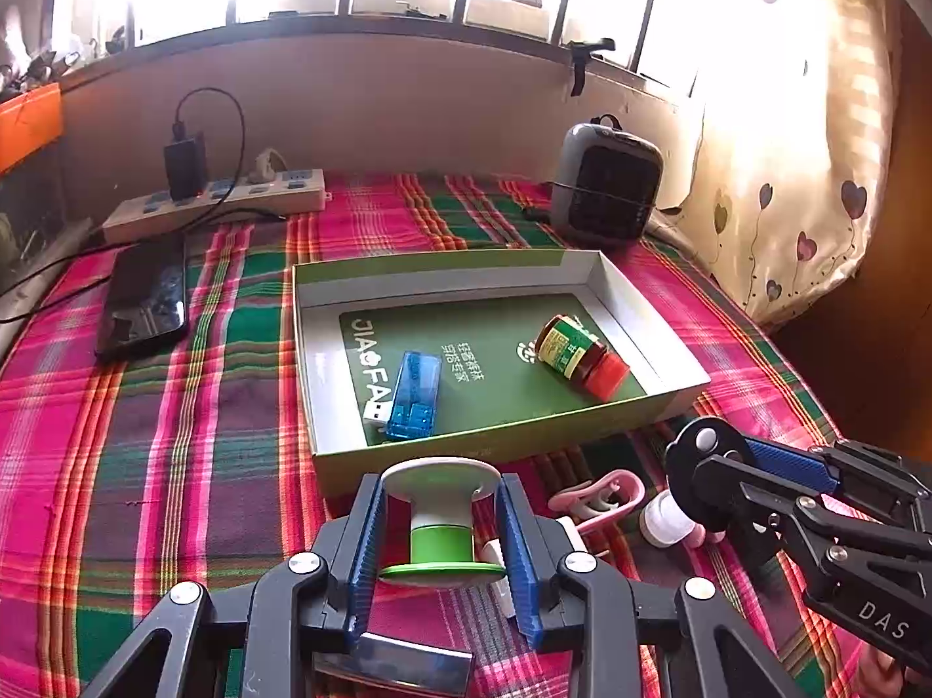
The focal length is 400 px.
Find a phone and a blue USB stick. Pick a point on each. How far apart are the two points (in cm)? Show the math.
Phone: at (144, 311), depth ≈ 23.2 cm
Blue USB stick: at (410, 421), depth ≈ 19.3 cm
Difference across the image ≈ 21.0 cm
Depth difference = 23.2 - 19.3 = 3.9 cm
Total distance = √(difference across the image² + depth difference²) = √(21.0² + 3.9²) = 21.4 cm
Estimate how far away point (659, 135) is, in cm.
49.3
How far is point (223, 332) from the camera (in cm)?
23.7
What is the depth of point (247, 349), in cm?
23.0
